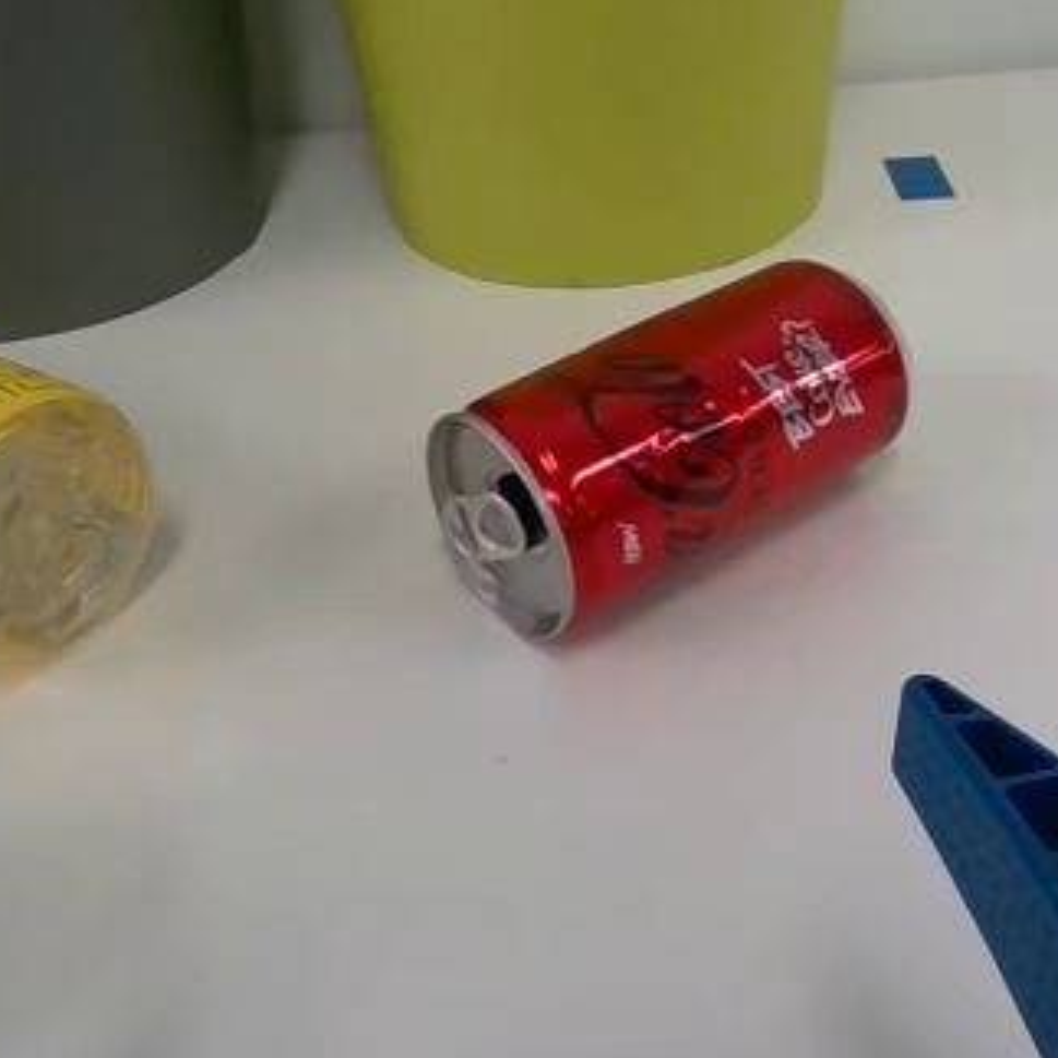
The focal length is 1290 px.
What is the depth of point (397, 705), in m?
0.270
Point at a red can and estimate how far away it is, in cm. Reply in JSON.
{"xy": [561, 496], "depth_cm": 25.3}
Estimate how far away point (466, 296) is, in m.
0.425
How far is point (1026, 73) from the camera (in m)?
0.536
